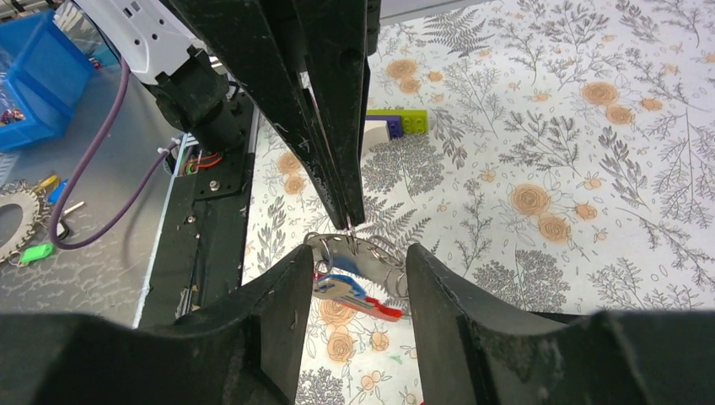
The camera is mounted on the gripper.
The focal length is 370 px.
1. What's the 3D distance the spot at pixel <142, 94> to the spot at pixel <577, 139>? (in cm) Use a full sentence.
The 3D distance between the spot at pixel <142, 94> and the spot at pixel <577, 139> comes to 70.2 cm.
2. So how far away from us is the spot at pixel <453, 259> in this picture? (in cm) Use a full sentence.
The distance from the camera to the spot at pixel <453, 259> comes out to 38.1 cm.
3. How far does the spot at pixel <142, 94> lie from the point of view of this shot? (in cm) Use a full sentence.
The spot at pixel <142, 94> sits 65.7 cm from the camera.
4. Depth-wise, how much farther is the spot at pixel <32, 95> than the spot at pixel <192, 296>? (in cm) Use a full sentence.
The camera's distance to the spot at pixel <32, 95> is greater than its distance to the spot at pixel <192, 296> by 16.7 cm.
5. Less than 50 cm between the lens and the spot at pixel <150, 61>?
yes
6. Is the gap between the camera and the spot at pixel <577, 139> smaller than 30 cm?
no
